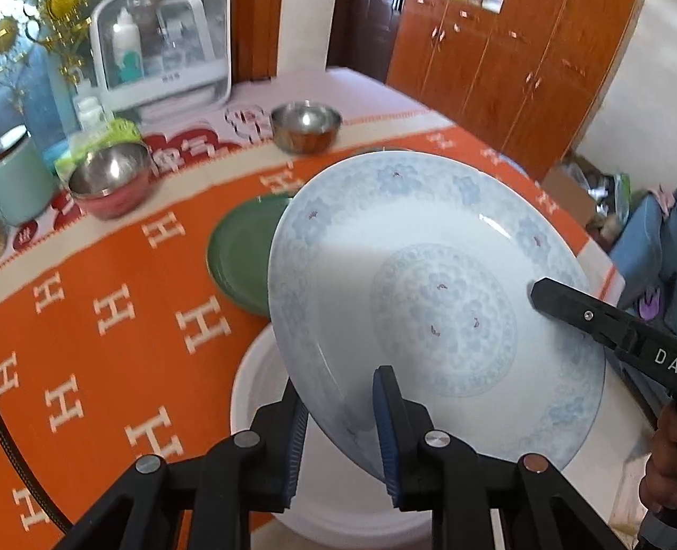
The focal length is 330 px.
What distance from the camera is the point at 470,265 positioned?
6.73 inches

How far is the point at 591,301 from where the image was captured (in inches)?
5.25

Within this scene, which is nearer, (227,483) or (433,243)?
(227,483)

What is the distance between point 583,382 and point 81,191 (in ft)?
1.735

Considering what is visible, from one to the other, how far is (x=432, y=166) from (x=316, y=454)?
0.223 m

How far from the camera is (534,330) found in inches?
6.38

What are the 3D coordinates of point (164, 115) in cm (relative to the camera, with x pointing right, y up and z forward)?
(-32.8, 30.9, 50.6)

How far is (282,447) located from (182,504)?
0.102 ft

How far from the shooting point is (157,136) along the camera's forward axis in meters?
0.499

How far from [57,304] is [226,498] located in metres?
0.376

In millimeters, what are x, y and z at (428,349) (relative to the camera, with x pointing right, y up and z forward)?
(42, -34, 146)

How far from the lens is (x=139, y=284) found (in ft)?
1.017

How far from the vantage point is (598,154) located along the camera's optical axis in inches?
56.22

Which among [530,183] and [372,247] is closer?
[372,247]

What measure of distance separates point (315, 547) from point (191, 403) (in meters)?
0.160

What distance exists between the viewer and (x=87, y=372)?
240 mm

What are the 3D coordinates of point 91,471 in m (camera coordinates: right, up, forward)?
(-0.219, -0.167, 0.186)

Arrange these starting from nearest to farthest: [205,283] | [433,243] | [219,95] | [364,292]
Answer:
[364,292] < [433,243] < [205,283] < [219,95]

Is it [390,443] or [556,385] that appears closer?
[390,443]

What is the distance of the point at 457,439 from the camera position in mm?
73

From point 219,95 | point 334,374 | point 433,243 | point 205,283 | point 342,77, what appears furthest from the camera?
point 342,77

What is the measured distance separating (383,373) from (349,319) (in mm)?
33

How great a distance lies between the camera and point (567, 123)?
1302 mm
